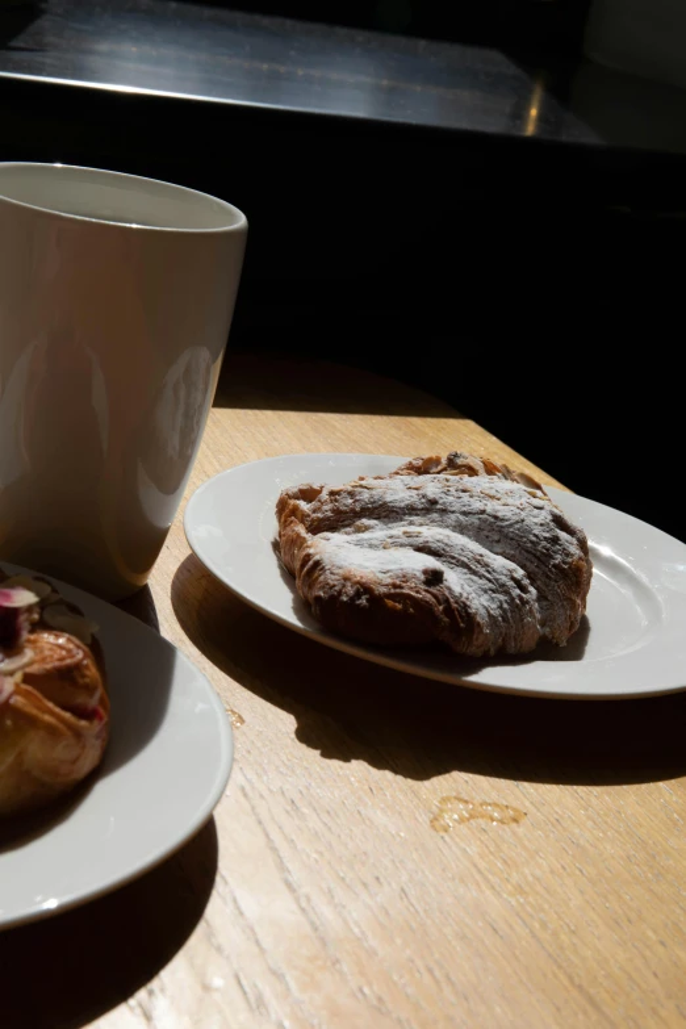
- camera to the point at [104, 573] distance pls
In cm, please. A rough figure will do. Write numbers in words.
- sixty centimetres
- how far away is the pastry at [436, 557] from the camera in this shot
In cm, please. A rough figure will do. Write numbers in words.
- sixty centimetres
- What's the depth to the point at [191, 806] in cm? A rough figure will do. Write numbers in words.
- forty-nine centimetres
